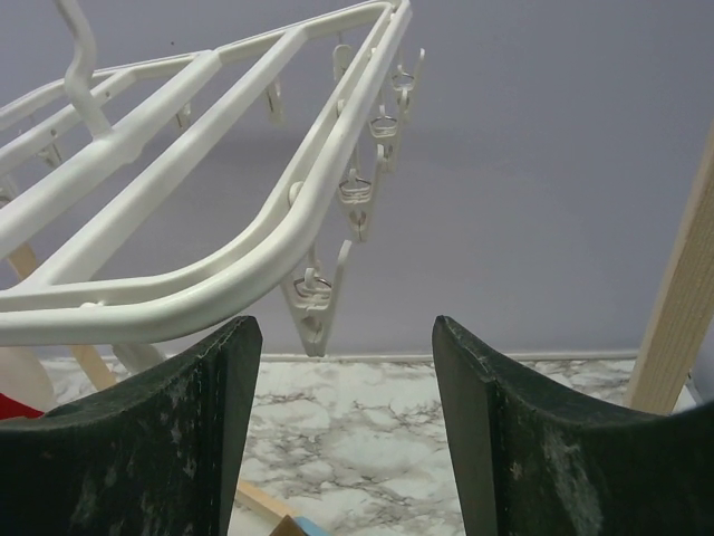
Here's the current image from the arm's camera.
camera depth of point [19, 217] - 22.6 cm
greater camera distance (point [679, 68], point [243, 174]) - point [243, 174]
point [447, 155] z-depth - 52.0 cm
farther of point [592, 329] and point [44, 485] - point [592, 329]
point [423, 328] depth (from camera) - 68.7 cm
